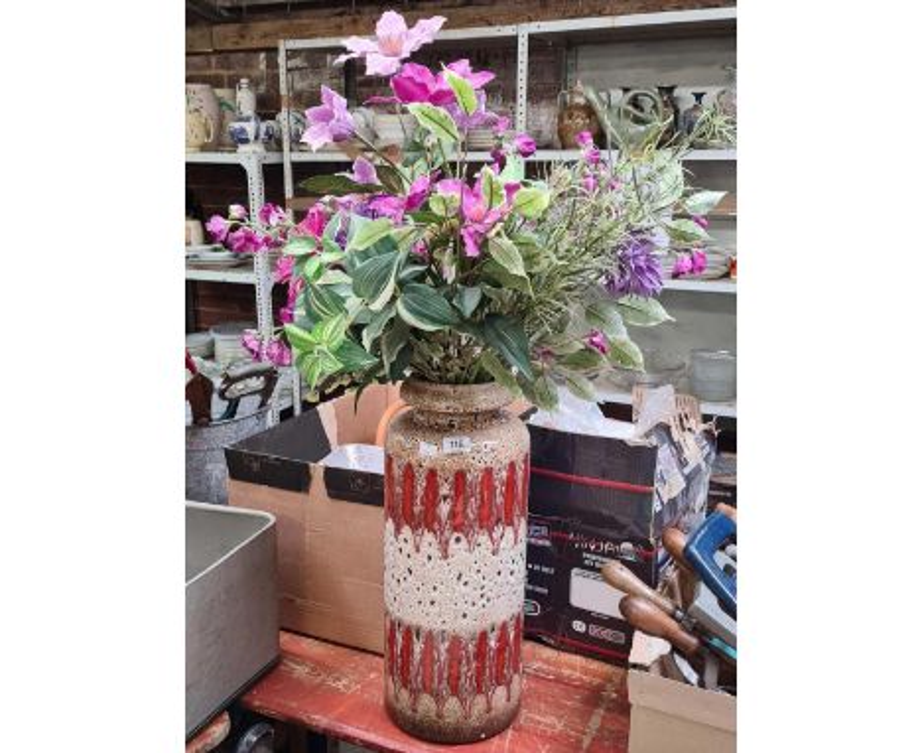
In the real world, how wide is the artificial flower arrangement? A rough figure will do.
0.6 m
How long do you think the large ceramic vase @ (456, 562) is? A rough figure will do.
0.5 m
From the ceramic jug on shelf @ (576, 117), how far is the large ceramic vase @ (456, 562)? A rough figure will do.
2.4 m
